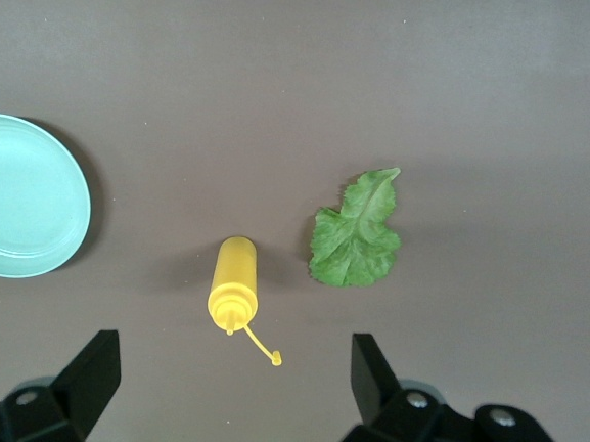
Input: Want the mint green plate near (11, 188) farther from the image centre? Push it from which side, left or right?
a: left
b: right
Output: b
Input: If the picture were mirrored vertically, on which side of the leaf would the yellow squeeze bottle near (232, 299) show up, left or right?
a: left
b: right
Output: a
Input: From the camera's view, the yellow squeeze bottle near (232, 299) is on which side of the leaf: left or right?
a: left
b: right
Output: a
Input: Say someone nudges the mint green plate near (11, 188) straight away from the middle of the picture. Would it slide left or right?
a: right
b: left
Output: b
